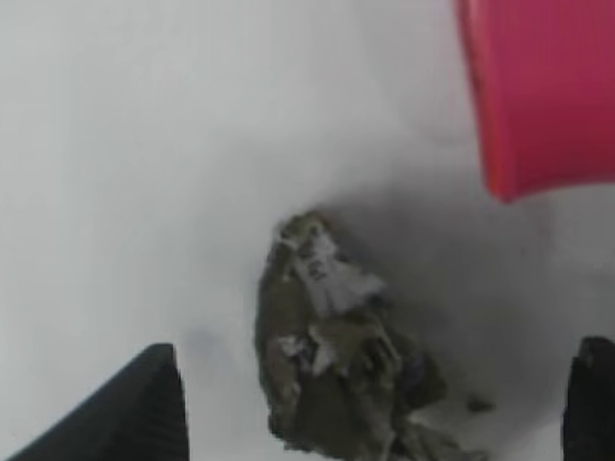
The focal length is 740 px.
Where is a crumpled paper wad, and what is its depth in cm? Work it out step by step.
Location: (343, 364)
Edge pixels: (270, 430), (407, 337)
Apparent size = √((407 - 270)² + (430 - 337)²) = 166 px
Physical size ≈ 2.6 cm
Distance from the camera = focal length × physical size / apparent size = 740 × 2.6 / 166 = 11.6 cm
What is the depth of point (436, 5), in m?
0.109
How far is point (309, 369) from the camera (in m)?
0.112
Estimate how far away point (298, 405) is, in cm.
11.3
